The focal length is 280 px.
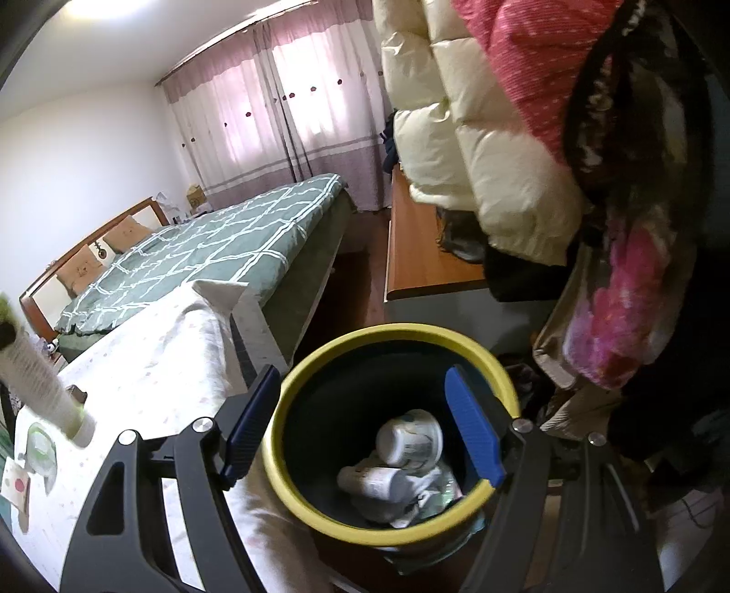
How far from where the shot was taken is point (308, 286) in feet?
4.034

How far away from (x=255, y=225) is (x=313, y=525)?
1419 millimetres

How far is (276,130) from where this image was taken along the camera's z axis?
8.070ft

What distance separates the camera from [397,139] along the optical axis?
31.6 centimetres

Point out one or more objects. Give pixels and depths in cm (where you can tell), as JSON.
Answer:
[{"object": "small packet", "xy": [18, 486]}, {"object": "held bottle", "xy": [37, 379]}, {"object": "green-lidded tub", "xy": [41, 449]}, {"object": "small bottle", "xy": [374, 484], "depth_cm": 28.1}, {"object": "white cup", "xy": [411, 440], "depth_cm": 31.0}]

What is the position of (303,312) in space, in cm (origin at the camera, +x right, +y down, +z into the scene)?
(-24.1, 5.6, 115.3)

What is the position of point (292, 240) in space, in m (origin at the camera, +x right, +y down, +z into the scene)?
(-0.283, -0.240, 1.112)

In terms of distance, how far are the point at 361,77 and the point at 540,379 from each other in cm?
282.6

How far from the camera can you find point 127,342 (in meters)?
0.323

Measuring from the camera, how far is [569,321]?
0.222 m

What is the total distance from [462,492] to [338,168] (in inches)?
111.71

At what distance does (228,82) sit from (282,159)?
47.94 inches

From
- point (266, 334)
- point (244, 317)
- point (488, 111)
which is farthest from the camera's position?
point (266, 334)

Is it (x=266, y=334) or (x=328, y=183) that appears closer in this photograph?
(x=266, y=334)

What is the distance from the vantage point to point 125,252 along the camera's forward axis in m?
1.784

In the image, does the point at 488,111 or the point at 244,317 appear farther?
the point at 244,317

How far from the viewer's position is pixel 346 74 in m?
2.077

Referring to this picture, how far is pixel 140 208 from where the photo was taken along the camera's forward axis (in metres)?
2.169
